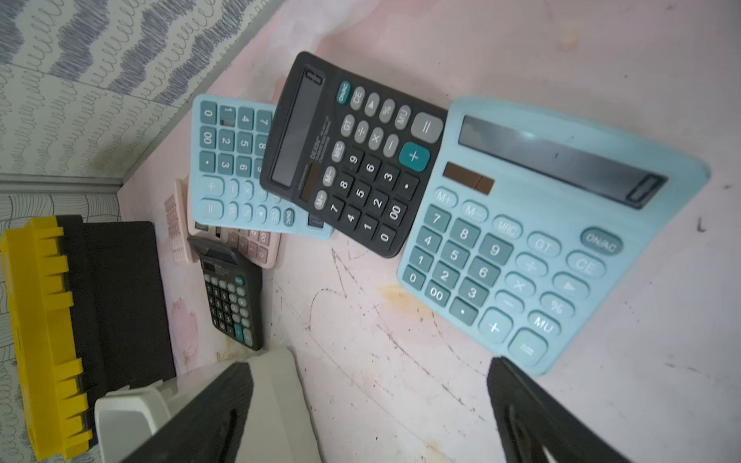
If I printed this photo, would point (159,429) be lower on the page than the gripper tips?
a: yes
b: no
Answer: a
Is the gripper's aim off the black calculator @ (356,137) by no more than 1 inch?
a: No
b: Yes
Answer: a
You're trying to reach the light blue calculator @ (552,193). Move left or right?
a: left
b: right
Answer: b
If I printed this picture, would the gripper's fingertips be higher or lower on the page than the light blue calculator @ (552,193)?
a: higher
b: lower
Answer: b
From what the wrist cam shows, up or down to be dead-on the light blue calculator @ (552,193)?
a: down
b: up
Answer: b
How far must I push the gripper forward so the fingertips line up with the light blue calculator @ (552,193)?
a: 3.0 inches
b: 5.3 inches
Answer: a
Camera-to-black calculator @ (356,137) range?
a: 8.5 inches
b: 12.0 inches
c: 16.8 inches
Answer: a
